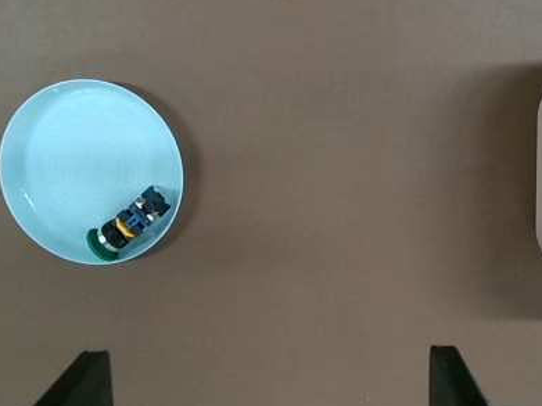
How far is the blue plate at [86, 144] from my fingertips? 43.5 centimeters
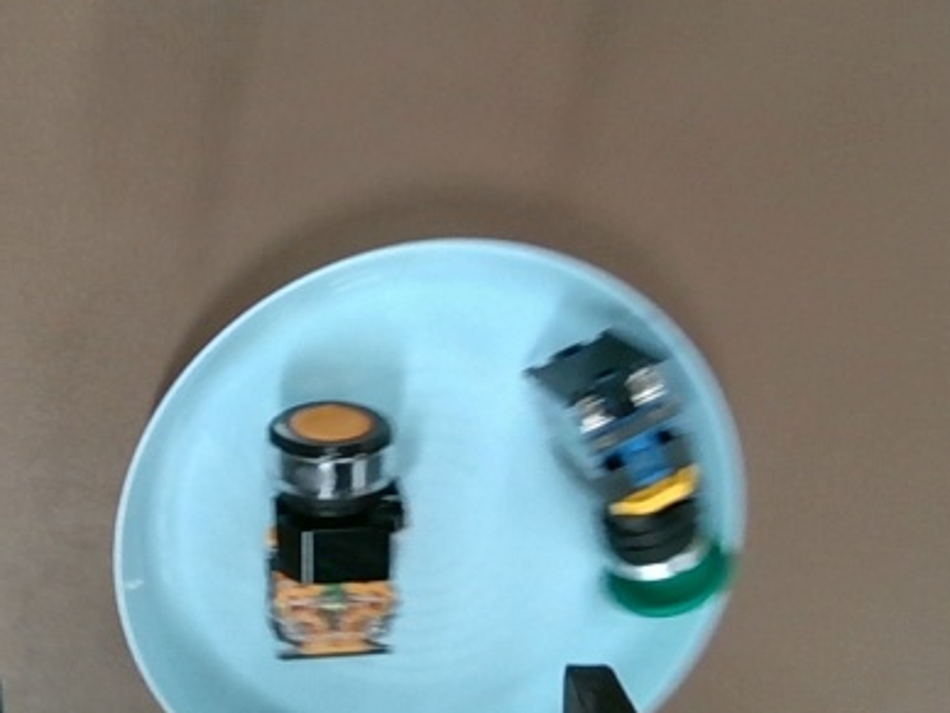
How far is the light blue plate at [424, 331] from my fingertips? 13.1 centimeters
